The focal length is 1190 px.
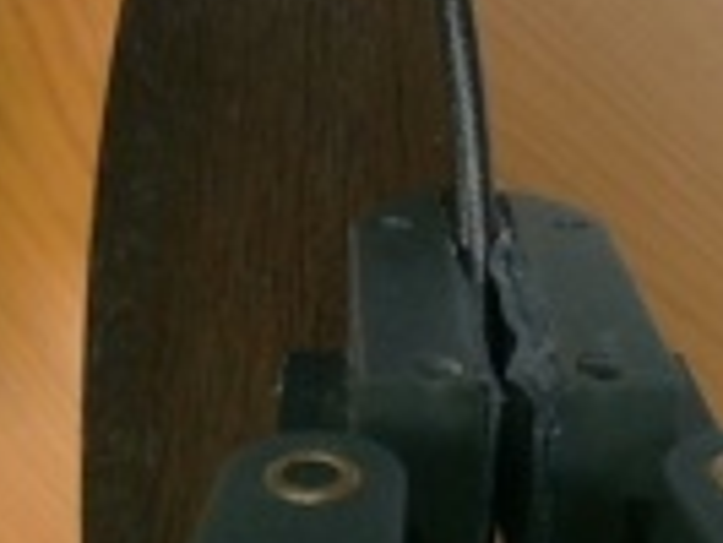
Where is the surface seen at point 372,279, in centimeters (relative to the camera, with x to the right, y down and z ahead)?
(0.1, 0.1, 9.6)

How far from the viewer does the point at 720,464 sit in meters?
0.075

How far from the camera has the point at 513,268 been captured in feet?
0.329

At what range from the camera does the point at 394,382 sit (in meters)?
0.080

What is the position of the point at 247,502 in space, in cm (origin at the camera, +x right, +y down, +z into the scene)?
(-0.7, 1.4, 7.2)

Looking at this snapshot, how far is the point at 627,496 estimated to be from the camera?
79mm

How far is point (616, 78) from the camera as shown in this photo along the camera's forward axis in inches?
9.90

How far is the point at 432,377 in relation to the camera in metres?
0.081

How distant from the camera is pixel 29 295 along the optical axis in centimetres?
29.6

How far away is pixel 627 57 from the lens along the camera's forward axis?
9.89 inches

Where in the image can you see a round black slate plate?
(269, 111)
